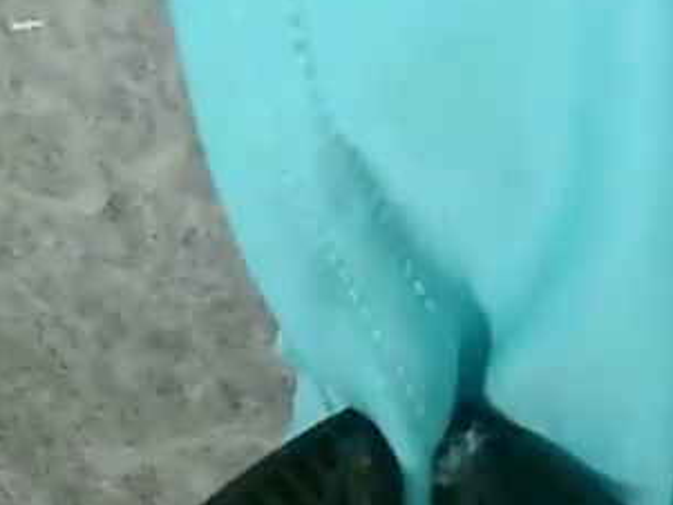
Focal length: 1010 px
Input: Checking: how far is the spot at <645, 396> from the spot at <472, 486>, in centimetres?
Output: 2.2 centimetres
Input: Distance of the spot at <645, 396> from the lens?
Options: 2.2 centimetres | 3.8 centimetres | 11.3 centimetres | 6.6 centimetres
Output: 11.3 centimetres
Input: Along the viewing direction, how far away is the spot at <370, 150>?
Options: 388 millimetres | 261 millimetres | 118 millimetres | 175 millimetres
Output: 118 millimetres
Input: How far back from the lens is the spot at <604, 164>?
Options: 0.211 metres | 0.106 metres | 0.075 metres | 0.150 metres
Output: 0.106 metres
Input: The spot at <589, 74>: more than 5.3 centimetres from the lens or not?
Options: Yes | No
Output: Yes
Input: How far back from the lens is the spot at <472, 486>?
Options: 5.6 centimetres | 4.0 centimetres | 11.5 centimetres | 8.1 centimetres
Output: 11.5 centimetres
